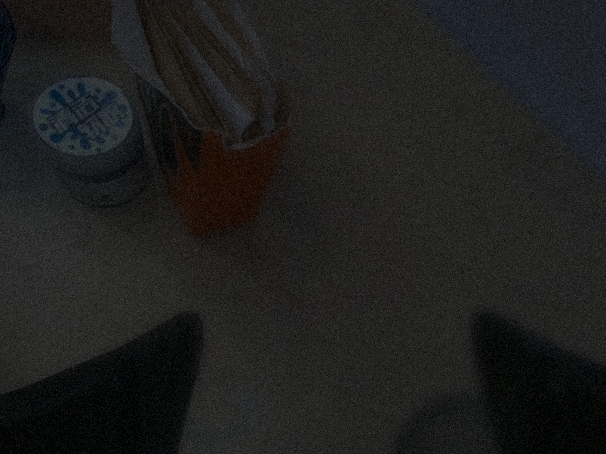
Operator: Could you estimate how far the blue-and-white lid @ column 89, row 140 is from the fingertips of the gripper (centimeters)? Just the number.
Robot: 23.5
